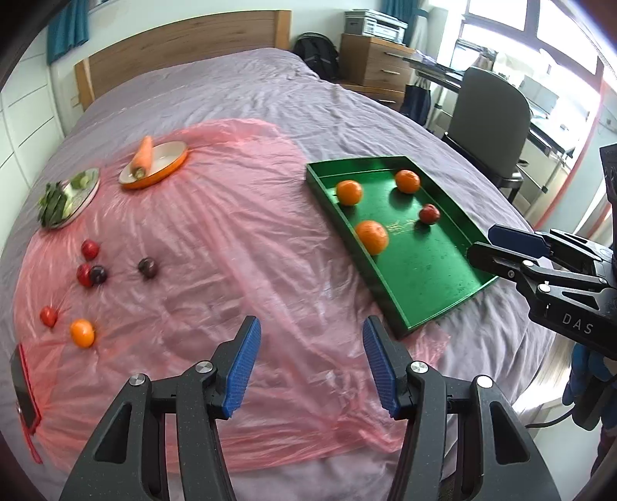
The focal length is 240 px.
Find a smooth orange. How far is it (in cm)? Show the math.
Location: (371, 234)
Edge pixels: (363, 221), (383, 250)
Span in the image = √((383 − 363)² + (250 − 221)²) = 35 px
Physical span ≈ 4.4 cm
Depth = focal length × physical span / span in the image = 240 × 4.4 / 35 = 30.2 cm
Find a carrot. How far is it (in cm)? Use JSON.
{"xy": [142, 160], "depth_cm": 35.6}
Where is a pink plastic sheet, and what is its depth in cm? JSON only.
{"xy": [236, 232], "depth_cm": 29.5}
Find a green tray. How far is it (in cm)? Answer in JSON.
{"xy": [423, 275], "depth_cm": 28.6}
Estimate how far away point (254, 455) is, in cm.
15.4
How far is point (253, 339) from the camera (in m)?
0.105
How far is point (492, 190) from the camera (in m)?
0.445
